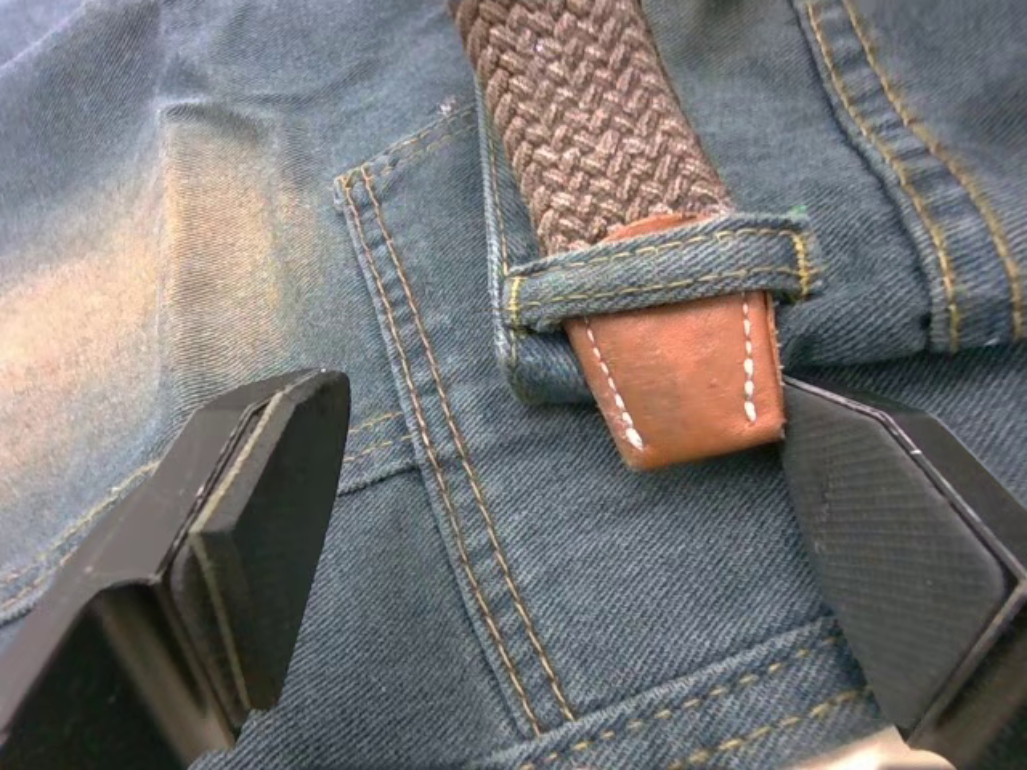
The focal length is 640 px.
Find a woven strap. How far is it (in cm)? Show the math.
Position in the image: (604, 153)
Opposite edges: (502, 141), (666, 78)
Apparent size = sqrt((666 - 502)^2 + (141 - 78)^2) = 176 px
Physical size ≈ 2.8 cm
Distance from the camera = focal length * physical size / apparent size = 640 * 2.8 / 176 = 10.2 cm
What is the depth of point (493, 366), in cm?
11.7
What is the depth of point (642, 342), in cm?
8.8
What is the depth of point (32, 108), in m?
0.189
